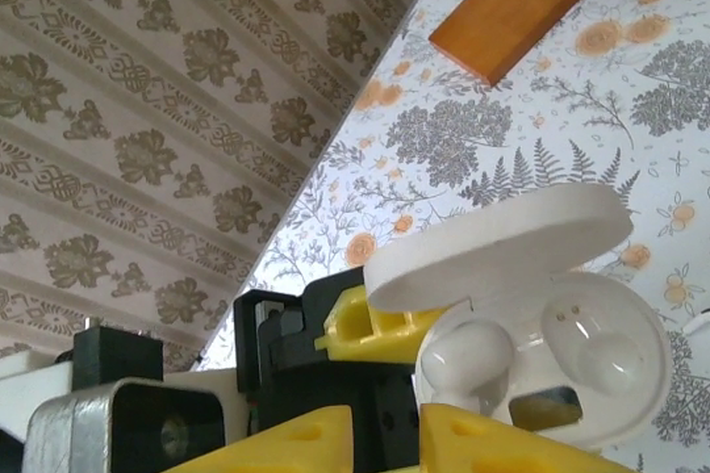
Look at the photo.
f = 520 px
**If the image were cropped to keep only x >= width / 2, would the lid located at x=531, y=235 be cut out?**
no

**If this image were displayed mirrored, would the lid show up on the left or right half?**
left

